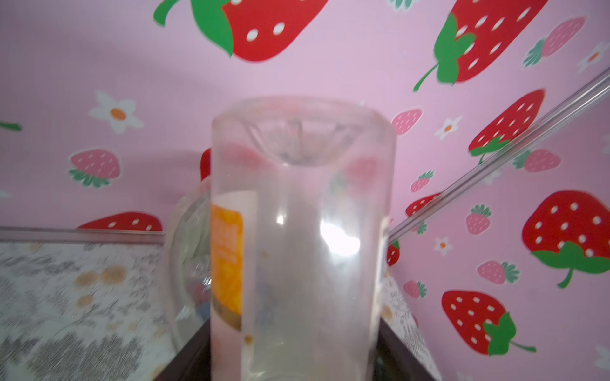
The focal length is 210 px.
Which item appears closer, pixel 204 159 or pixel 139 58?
pixel 139 58

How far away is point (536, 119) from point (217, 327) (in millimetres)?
864

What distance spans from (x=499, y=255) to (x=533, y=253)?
0.070 meters

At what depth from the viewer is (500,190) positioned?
644 mm

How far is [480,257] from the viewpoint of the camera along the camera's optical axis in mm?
671

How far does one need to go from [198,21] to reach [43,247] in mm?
479

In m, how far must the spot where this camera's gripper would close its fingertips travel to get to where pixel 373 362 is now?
0.034

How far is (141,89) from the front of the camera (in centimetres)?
30.1

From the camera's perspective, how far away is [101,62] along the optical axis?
10.53 inches

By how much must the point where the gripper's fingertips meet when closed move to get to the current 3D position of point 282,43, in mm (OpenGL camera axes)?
(-19, 259, -209)

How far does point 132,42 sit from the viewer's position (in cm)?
26.2

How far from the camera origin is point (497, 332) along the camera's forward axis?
620mm

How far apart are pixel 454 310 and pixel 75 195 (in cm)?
105.8

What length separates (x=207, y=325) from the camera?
0.271ft

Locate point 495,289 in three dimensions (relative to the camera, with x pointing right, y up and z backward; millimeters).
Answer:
(592, -246, -631)

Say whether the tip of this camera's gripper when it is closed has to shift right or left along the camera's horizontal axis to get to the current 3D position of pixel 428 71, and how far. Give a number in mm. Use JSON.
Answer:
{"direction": "right", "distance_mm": 243}

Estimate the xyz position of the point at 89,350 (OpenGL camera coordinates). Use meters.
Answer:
(-0.346, -0.234, -0.355)

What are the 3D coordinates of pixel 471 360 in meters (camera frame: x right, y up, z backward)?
(0.548, -0.465, -0.662)

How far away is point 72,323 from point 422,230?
3.267 ft

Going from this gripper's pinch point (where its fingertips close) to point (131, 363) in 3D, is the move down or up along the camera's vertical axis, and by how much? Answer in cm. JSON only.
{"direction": "down", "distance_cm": 21.4}

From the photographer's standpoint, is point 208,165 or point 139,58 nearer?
point 139,58

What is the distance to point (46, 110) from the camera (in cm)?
28.9

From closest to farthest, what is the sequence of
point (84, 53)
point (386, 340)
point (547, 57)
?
1. point (386, 340)
2. point (84, 53)
3. point (547, 57)

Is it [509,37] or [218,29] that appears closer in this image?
[218,29]

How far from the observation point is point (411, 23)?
32.4 cm

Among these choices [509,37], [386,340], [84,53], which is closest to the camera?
[386,340]

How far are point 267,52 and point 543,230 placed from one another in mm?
786
